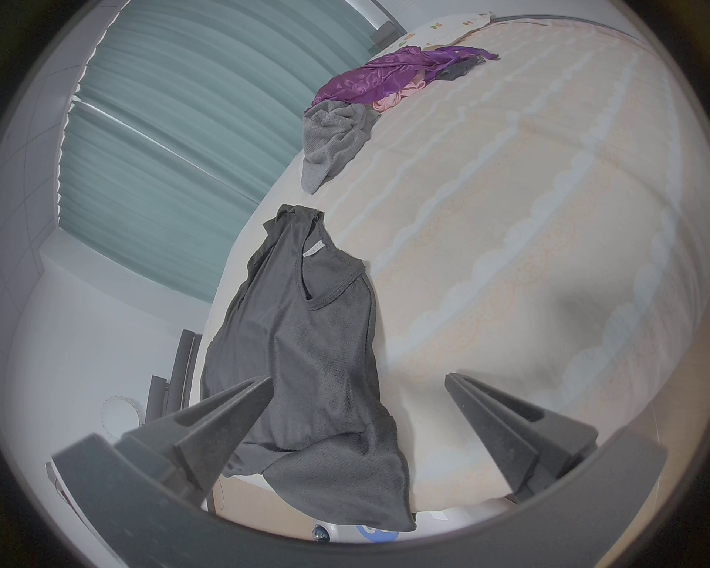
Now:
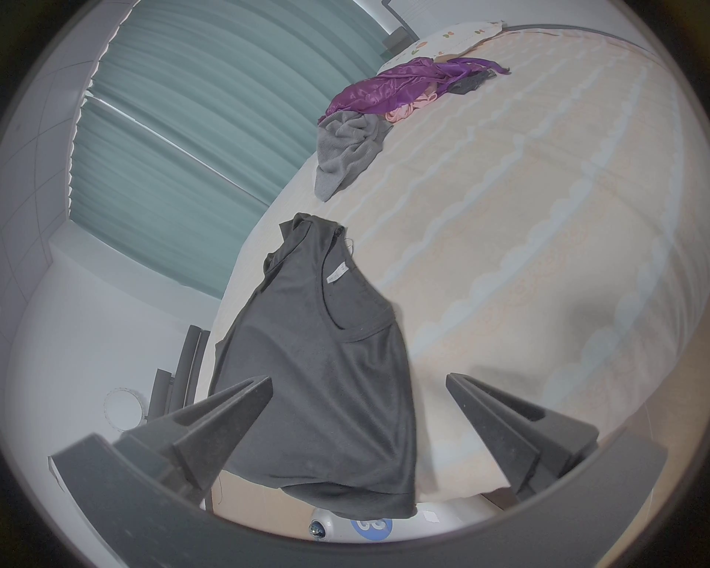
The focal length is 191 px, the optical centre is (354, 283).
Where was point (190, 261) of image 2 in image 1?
[180, 264]
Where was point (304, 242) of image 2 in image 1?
[287, 233]
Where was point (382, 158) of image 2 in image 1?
[370, 145]
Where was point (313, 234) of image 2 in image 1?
[296, 224]
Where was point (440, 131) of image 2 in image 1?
[429, 115]
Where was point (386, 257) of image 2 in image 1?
[376, 243]
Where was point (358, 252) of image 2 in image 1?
[346, 240]
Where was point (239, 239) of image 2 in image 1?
[229, 240]
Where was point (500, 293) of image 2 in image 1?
[506, 273]
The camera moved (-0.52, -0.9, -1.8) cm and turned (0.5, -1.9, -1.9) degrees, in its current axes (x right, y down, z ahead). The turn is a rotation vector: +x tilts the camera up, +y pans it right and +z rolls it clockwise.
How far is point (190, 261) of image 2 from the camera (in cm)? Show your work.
Same point in image 1: (180, 264)
Lens distortion: too large to triangulate
Depth ~ 179.8 cm
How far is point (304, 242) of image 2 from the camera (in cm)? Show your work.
Same point in image 1: (287, 233)
Lens distortion: small
Corrected for the turn = (287, 233) rotated by (-0.5, 1.9, 1.9) degrees = (296, 233)
Parallax in y = 233 - 242 = -9 px, too small to triangulate
Depth ~ 36.9 cm
